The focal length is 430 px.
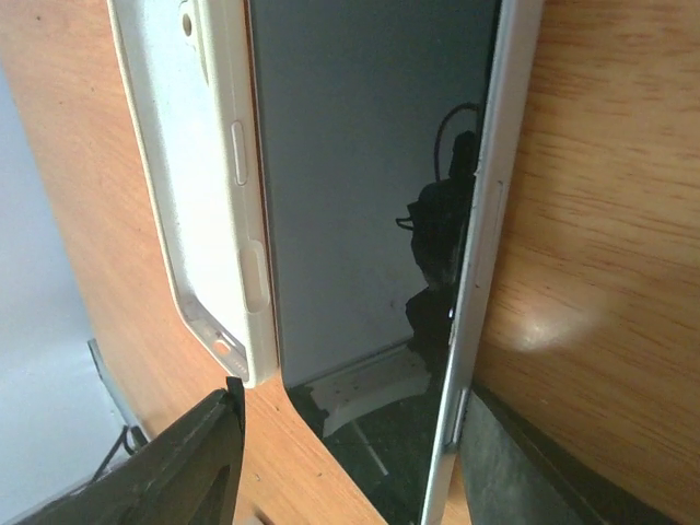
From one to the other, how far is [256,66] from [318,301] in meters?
0.065

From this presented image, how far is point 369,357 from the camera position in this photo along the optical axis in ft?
0.366

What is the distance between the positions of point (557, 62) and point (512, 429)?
5.7cm

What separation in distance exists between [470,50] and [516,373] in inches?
2.33

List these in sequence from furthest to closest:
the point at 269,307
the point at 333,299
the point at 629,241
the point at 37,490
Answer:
the point at 37,490 > the point at 269,307 > the point at 333,299 > the point at 629,241

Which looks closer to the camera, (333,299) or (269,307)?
(333,299)

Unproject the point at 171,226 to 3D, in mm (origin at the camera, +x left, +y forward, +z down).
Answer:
(78, 190, -14)

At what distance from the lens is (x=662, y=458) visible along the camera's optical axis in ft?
0.223

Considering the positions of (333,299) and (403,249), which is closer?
(403,249)

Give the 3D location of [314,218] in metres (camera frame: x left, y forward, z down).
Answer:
(0.008, 0.112, -0.011)

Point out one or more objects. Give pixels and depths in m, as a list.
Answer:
- case [187, 164]: 0.162 m

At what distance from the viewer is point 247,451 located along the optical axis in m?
0.241

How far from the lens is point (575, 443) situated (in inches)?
3.12

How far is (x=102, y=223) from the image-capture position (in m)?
0.338

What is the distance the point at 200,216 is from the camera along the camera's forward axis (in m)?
0.168

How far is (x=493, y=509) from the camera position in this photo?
0.080 metres

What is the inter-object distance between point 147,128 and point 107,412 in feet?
2.652

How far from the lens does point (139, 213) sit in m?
0.249
